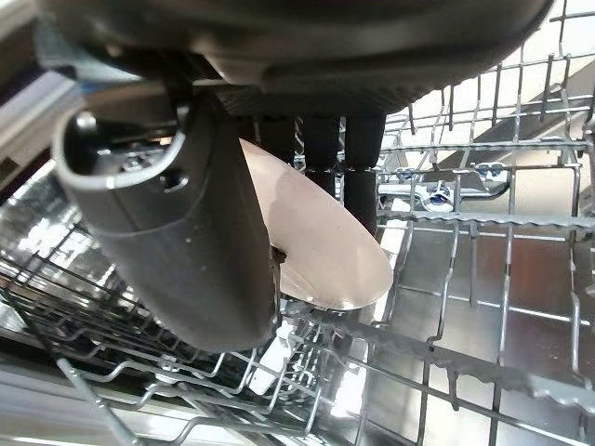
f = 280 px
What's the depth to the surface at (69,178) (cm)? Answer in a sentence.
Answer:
The estimated depth of the surface at (69,178) from the camera is 4.5 centimetres.
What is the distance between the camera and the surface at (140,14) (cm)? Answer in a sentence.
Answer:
From where the picture was taken, the surface at (140,14) is about 3.7 centimetres away.
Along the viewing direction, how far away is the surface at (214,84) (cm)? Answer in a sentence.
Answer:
Looking through the camera, the surface at (214,84) is about 5.3 centimetres away.
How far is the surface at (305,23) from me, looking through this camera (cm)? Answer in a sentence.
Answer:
The estimated depth of the surface at (305,23) from the camera is 4.1 centimetres.
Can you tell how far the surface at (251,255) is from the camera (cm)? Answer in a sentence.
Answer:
Looking through the camera, the surface at (251,255) is about 6.7 centimetres away.
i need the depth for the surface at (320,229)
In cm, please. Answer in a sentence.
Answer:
The surface at (320,229) appears at a camera distance of 10.0 centimetres.
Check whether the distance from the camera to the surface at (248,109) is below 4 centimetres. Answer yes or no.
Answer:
no
